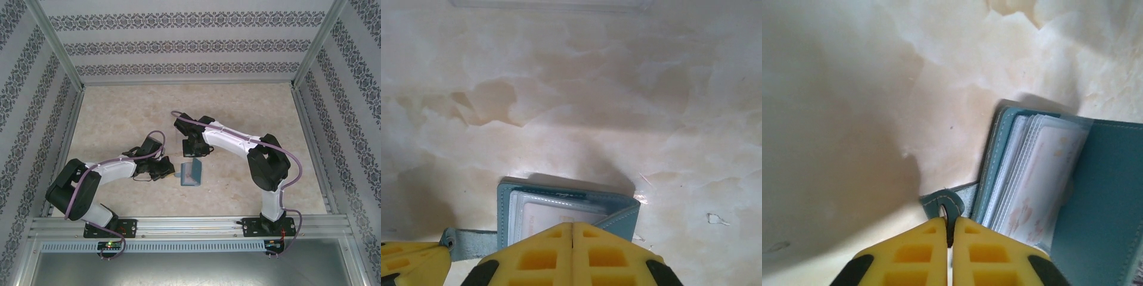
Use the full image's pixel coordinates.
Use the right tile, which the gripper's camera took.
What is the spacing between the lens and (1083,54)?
14.1 centimetres

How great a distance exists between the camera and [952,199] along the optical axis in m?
0.093

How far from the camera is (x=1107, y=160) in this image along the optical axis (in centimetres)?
13.8

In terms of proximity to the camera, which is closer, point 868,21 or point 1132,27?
point 868,21

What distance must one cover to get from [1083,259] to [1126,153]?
0.239ft

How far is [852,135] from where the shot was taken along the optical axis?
2.95 inches

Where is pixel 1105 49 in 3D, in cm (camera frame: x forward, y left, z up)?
(15.6, -10.6, 6.4)

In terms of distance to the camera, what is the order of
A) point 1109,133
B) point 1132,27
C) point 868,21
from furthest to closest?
point 1132,27
point 1109,133
point 868,21

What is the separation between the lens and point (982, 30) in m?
0.090

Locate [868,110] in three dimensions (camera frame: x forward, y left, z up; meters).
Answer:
(0.075, 0.026, 0.011)

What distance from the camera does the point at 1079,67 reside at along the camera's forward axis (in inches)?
5.67

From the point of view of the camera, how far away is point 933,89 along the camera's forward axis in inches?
3.41

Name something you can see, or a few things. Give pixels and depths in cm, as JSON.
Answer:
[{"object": "pale credit card", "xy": [1042, 179], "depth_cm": 13.6}, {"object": "card holder", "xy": [1107, 196], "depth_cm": 13.7}]

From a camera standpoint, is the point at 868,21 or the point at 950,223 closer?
the point at 868,21

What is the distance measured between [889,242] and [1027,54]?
100 millimetres

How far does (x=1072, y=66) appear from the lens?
0.456ft

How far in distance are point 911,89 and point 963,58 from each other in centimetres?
2.4

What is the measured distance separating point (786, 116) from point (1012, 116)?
0.297 ft
